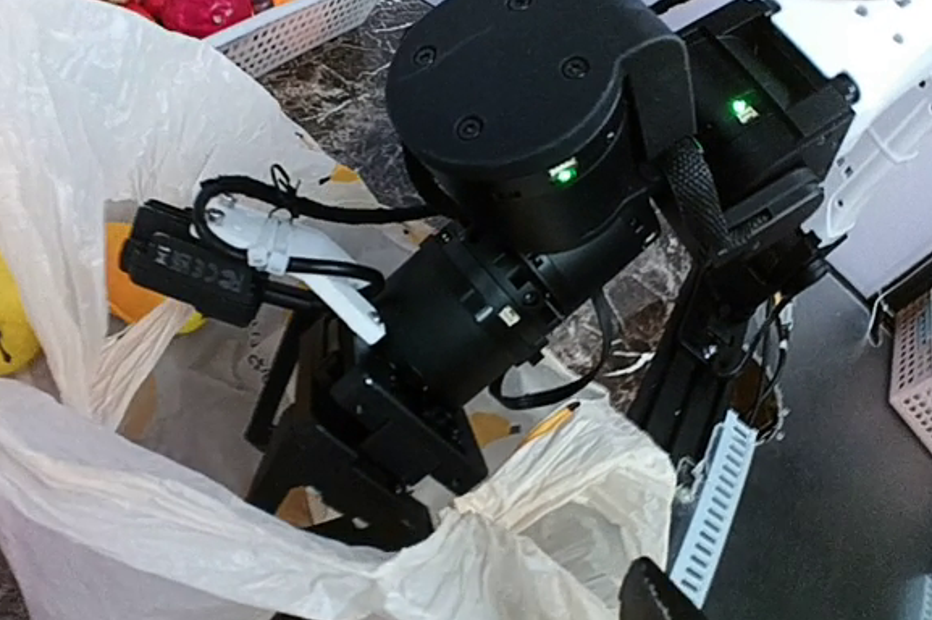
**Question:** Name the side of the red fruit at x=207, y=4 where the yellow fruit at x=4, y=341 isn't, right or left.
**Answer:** right

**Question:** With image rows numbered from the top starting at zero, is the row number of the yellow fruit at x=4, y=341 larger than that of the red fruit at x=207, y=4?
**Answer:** yes

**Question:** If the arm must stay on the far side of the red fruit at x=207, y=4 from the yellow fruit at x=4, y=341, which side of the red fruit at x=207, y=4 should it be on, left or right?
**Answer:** right

